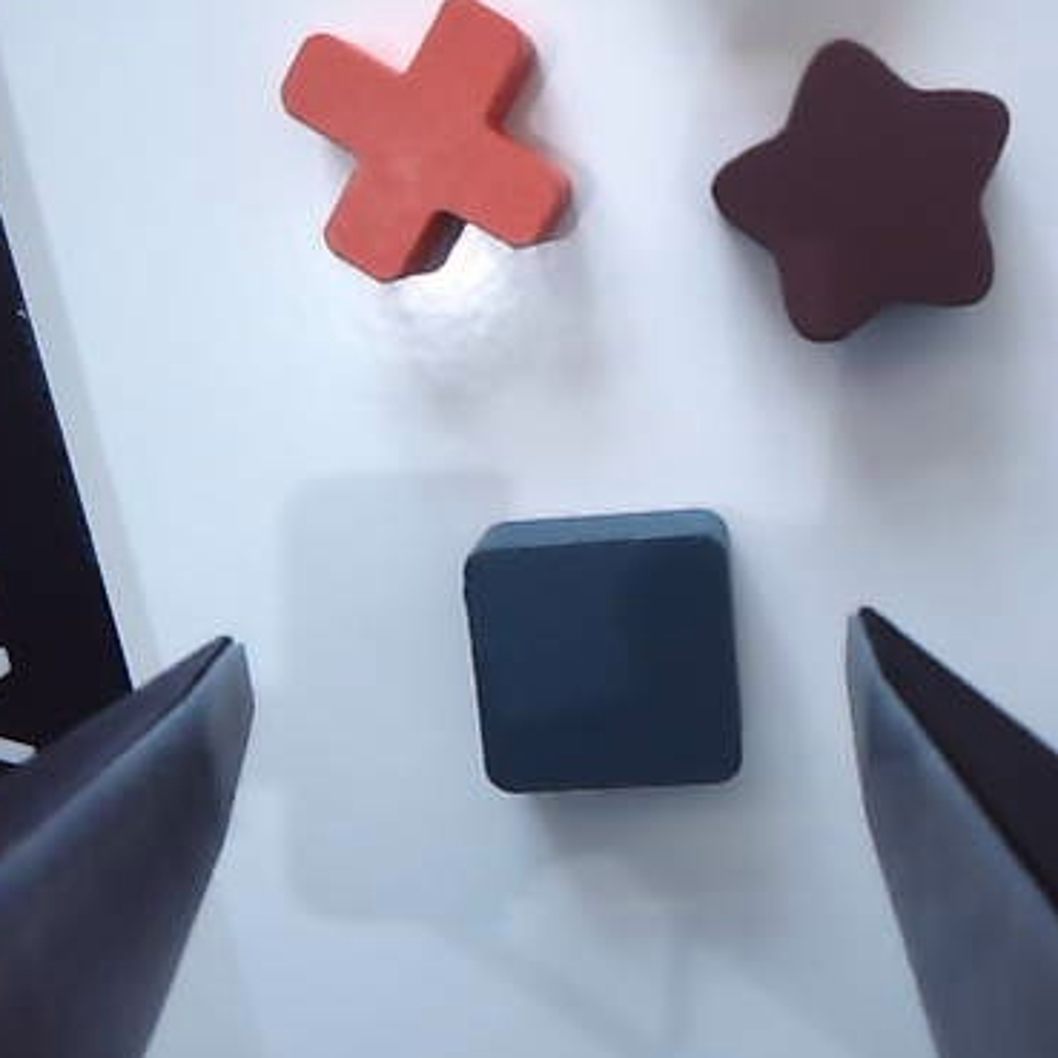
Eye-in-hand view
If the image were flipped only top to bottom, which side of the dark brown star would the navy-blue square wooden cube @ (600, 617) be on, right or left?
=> left
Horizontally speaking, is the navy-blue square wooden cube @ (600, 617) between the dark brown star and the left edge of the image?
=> yes
